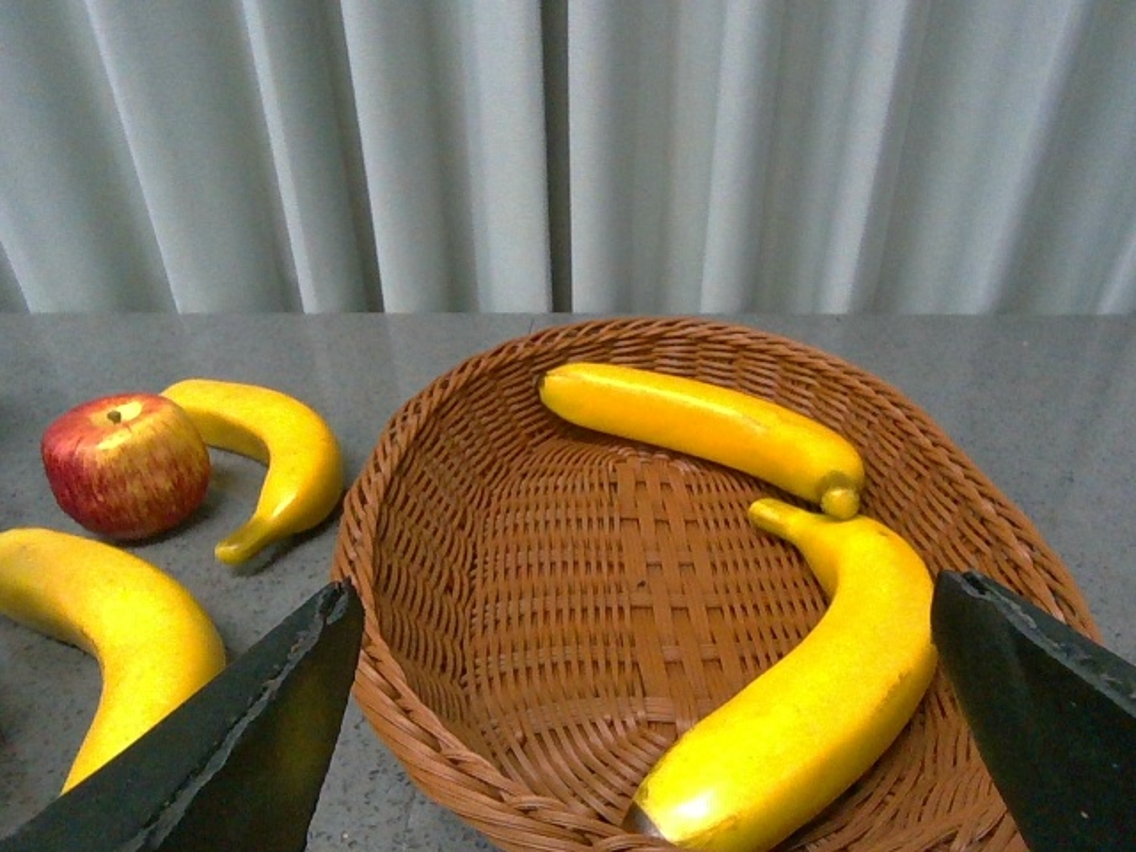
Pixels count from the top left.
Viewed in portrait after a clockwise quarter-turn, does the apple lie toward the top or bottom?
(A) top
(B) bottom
(A)
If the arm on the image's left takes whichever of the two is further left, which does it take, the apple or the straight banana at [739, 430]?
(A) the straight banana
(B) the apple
(B)
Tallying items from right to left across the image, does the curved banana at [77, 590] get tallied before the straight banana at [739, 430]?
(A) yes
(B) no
(B)
